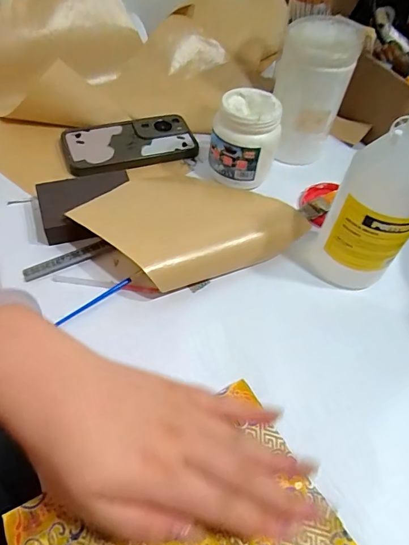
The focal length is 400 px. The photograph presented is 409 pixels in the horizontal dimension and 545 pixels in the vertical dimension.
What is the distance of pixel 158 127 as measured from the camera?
0.530 metres

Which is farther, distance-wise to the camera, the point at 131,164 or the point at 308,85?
the point at 131,164

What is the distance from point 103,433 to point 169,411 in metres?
0.041

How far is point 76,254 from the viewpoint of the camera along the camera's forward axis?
1.305ft

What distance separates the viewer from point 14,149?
1.680 feet

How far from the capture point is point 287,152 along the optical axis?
514mm

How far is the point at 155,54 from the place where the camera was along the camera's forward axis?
582 millimetres

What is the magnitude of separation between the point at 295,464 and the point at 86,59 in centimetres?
57.6

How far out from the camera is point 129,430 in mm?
231

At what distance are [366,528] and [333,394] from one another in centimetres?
9.3

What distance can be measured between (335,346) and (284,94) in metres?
0.291

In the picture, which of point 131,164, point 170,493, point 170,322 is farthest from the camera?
point 131,164

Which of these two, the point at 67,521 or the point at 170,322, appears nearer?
the point at 67,521

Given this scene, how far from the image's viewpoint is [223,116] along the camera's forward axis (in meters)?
0.432

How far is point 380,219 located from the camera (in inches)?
13.24

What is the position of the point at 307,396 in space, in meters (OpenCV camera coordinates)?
(0.084, 0.102, 0.331)

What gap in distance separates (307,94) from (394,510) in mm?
404

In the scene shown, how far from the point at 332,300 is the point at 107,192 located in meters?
0.252

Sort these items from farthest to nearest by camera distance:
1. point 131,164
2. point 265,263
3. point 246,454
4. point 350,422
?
1. point 131,164
2. point 265,263
3. point 350,422
4. point 246,454

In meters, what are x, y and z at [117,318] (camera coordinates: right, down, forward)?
(-0.080, 0.042, 0.369)

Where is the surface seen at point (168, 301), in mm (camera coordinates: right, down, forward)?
(-34, 28, 382)

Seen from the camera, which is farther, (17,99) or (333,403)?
(17,99)

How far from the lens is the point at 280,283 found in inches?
15.80
